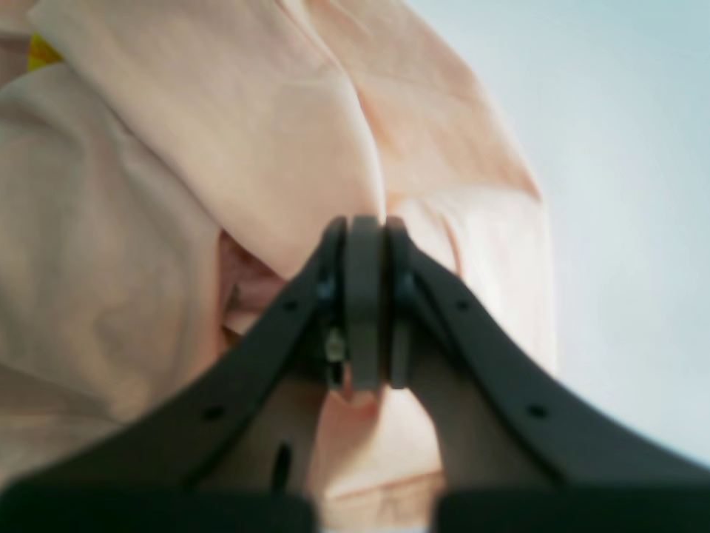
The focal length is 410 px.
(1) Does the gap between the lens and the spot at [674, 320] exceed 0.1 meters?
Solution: yes
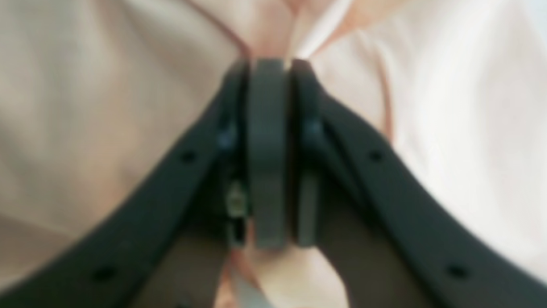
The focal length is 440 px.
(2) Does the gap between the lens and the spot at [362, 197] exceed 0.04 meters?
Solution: yes
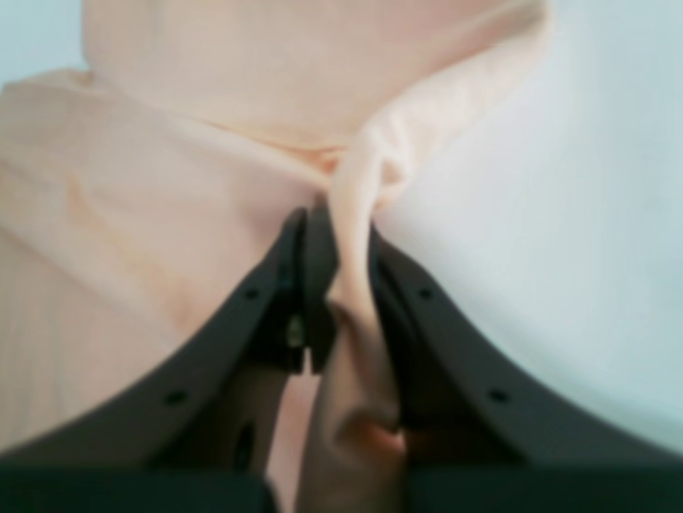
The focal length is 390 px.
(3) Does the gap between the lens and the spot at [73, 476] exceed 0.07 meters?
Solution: no
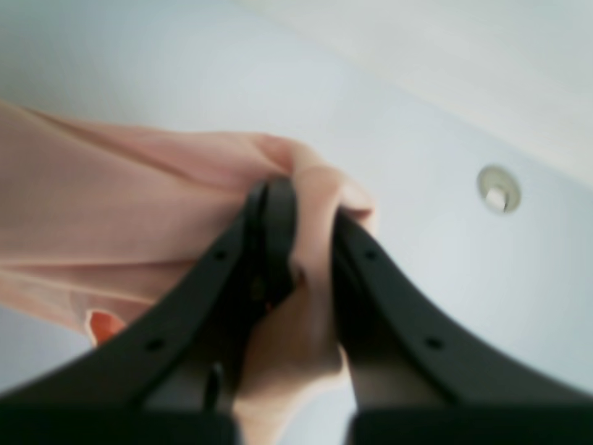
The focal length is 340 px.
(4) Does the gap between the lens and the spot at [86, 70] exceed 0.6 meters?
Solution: no
